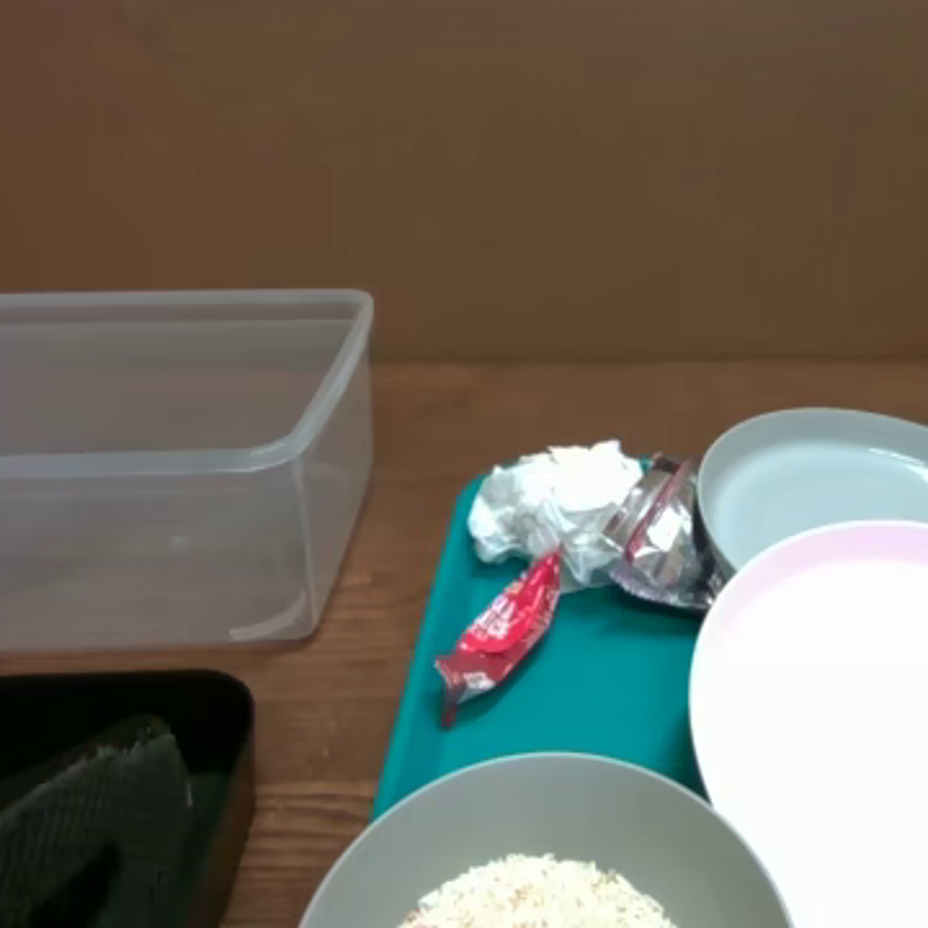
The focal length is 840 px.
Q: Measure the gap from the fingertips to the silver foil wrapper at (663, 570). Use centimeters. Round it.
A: 26
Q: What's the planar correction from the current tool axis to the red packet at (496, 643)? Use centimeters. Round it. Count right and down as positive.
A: (-3, 14)
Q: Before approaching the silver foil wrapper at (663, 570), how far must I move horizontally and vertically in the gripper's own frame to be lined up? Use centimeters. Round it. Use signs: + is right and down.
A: (3, 12)
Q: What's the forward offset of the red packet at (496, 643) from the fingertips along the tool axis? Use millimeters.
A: 195
